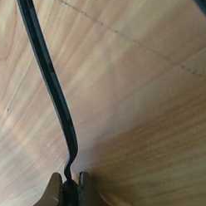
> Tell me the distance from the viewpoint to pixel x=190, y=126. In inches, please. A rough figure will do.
roughly 4 in
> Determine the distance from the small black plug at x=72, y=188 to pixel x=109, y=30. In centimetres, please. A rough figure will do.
roughly 7 cm
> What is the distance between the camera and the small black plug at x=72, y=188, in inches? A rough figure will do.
roughly 5 in
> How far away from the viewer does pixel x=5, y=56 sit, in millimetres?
roughly 149 mm
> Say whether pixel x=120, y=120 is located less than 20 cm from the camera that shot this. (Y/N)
Y
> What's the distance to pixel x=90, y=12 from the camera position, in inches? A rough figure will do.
roughly 4 in
